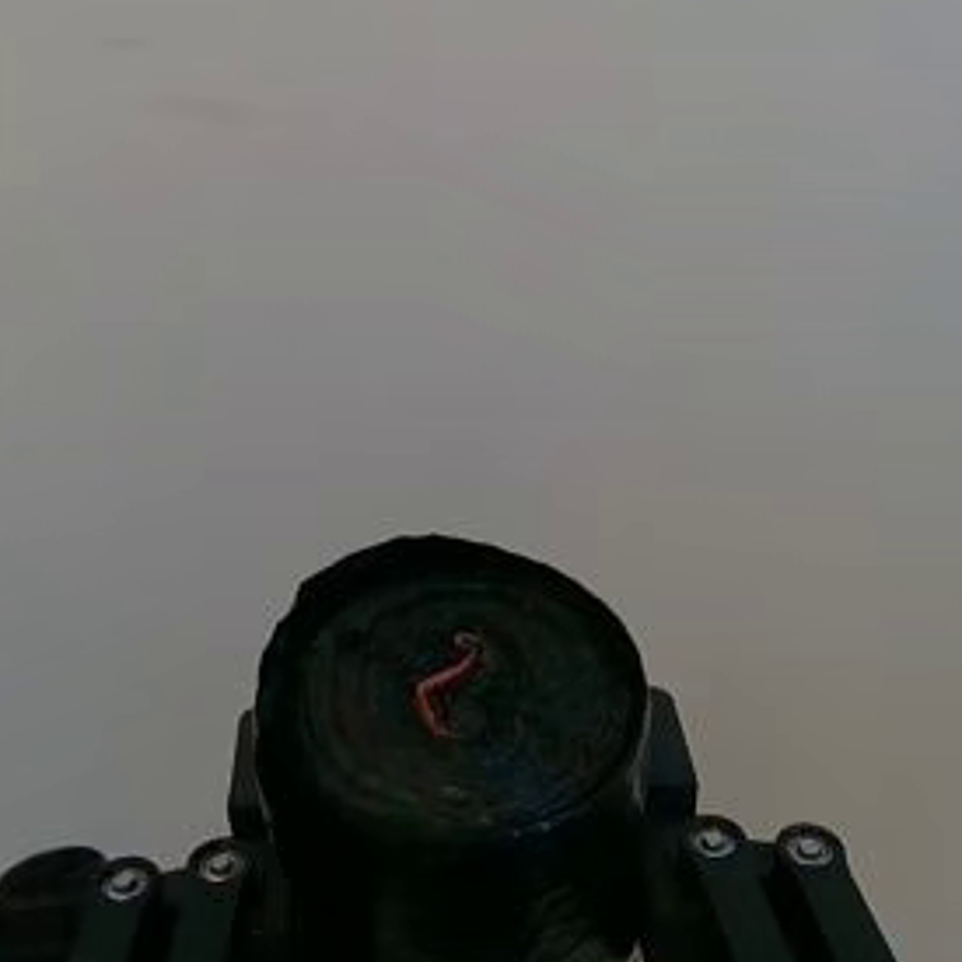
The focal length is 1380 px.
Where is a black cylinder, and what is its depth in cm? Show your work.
Position in the image: (449, 687)
Edge pixels: (264, 792), (638, 792)
Span in the image = 638 - 264 = 374 px
Physical span ≈ 3.7 cm
Depth = focal length × physical span / span in the image = 1380 × 3.7 / 374 = 13.7 cm
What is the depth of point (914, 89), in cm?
39.0
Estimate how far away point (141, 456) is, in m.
0.524
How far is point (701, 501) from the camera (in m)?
0.437
